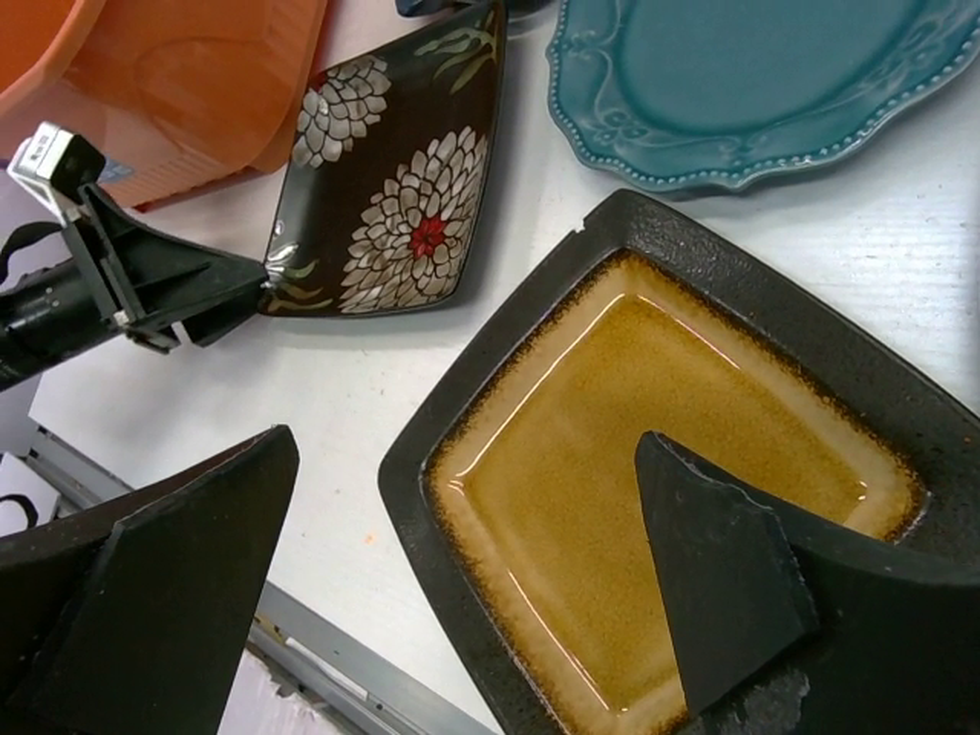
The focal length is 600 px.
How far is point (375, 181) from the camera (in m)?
0.402
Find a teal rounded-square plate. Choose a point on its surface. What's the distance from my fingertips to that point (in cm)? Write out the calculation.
Where the fingertips would meet: pixel (464, 443), depth ≈ 14.9 cm
Teal rounded-square plate: pixel (676, 92), depth ≈ 28.1 cm
Ahead = object depth - fingertip depth = 28.1 - 14.9 = 13.2 cm
Right of the fingertips ≈ 9.4 cm
Down from the fingertips ≈ -15.1 cm
Straight-line distance = sqrt(ahead^2 + right^2 + down^2) = sqrt(13.2^2 + 9.4^2 + (-15.1)^2) = 22.1 cm
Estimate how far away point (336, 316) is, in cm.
36.3
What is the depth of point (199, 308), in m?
0.383
